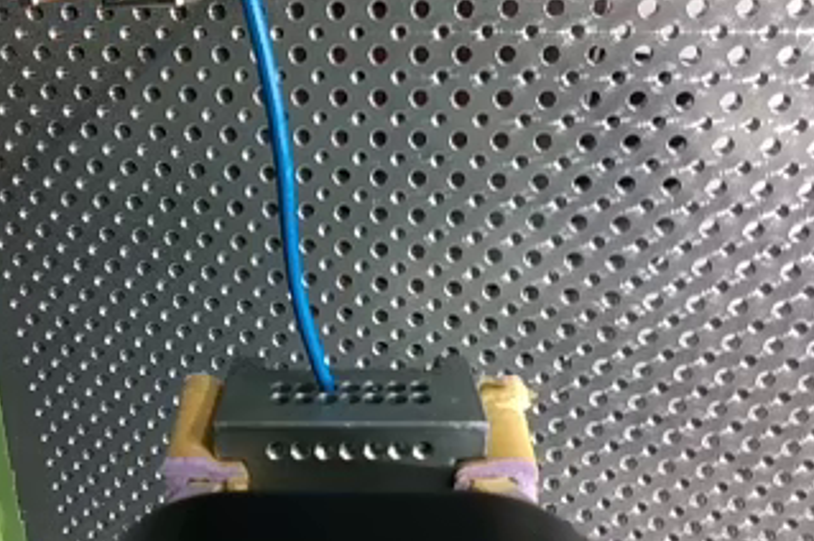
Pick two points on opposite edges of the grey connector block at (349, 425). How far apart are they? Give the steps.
Real size ≈ 4.0 cm
Opposite edges: (215, 427), (485, 424)
Apparent size = √((485 − 215)² + (427 − 424)²) = 270 px
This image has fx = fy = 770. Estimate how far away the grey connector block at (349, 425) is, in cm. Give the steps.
Depth = focal length × real size / apparent size = 770 × 4.0 / 270 = 11.4 cm
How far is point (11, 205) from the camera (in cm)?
45.0
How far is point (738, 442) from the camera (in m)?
0.414
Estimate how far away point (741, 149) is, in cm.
35.3
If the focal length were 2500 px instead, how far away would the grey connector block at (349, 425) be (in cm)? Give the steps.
Depth = focal length × real size / apparent size = 2500 × 4.0 / 270 = 37.0 cm
